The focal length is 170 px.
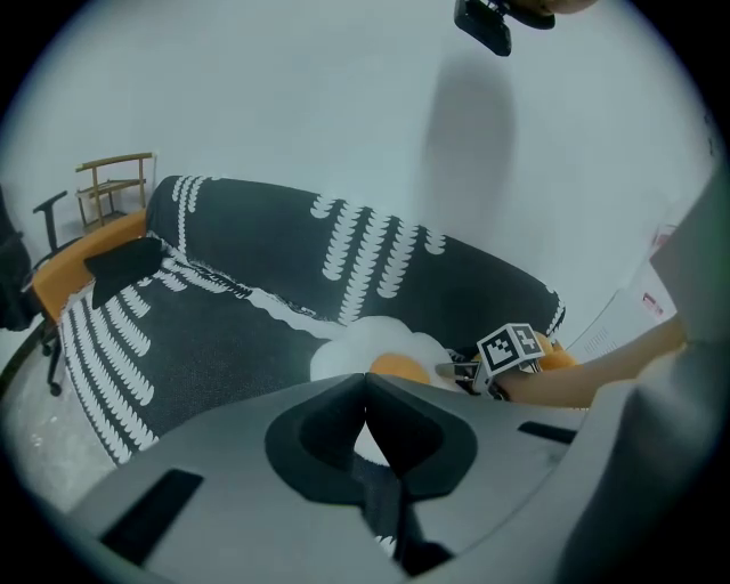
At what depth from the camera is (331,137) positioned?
1.043ft

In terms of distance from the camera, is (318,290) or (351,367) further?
(318,290)

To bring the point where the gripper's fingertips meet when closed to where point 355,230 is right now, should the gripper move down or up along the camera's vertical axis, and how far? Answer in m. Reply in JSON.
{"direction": "up", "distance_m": 0.174}

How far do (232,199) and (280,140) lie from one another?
20.0cm

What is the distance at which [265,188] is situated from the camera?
1.223ft

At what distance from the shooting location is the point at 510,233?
340 mm

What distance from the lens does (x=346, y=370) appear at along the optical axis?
291 mm

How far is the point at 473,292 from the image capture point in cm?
36.3

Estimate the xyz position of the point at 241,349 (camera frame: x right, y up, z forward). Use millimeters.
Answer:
(-268, -138, 324)

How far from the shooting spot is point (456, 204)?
1.125 ft

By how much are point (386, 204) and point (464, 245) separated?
20.6 cm

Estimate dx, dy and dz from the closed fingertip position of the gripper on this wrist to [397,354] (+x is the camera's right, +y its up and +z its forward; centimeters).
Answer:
(6.3, -8.5, 23.0)

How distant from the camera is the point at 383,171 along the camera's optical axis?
34.1cm

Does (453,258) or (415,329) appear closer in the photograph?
(453,258)

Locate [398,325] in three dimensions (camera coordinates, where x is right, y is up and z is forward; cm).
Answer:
(8.3, -8.9, 39.3)

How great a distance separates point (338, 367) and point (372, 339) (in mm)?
94

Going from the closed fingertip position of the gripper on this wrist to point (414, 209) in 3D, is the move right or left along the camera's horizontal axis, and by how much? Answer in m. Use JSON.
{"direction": "right", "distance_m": 0.111}

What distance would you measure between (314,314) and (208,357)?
0.876 ft

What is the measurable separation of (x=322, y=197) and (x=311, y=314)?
28.8 cm

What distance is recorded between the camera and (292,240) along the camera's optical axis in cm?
38.2

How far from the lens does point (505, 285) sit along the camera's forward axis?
1.165 ft

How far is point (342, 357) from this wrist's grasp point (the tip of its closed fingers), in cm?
21.6

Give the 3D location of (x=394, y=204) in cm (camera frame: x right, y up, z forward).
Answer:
(7.2, 19.1, 37.5)

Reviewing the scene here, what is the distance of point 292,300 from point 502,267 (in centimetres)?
54.0
